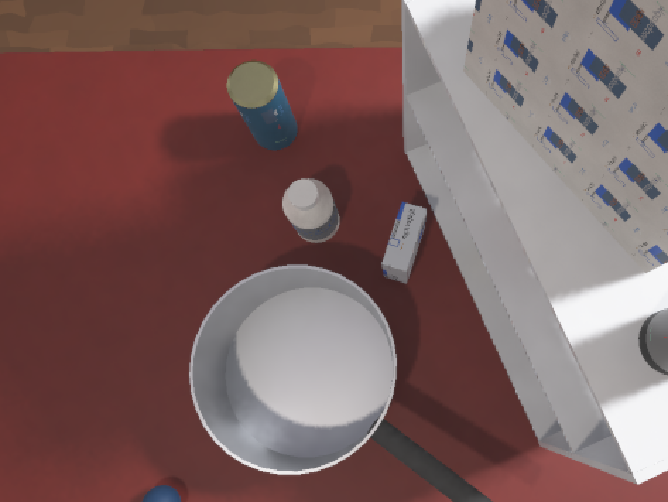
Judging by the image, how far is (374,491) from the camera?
2.479 ft

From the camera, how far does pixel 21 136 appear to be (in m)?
0.884

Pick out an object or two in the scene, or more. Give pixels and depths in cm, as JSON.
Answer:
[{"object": "box", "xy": [404, 242], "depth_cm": 72.4}, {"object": "can", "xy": [263, 103], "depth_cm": 71.9}]

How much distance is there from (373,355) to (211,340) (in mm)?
179

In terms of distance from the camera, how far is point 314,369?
785mm

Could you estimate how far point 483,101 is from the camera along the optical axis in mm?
487

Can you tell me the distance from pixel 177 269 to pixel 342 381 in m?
0.233

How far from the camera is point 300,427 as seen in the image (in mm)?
774

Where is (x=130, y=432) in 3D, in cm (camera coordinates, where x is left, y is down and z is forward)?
(22.2, 20.0, 79.7)

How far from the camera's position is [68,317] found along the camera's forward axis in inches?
32.73

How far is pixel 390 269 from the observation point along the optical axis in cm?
73.7

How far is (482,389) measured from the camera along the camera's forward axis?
76.5 centimetres

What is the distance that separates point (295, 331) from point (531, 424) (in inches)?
11.19

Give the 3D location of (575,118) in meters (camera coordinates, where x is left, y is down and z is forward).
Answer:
(-0.141, -0.078, 0.391)

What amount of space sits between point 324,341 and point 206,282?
0.154m
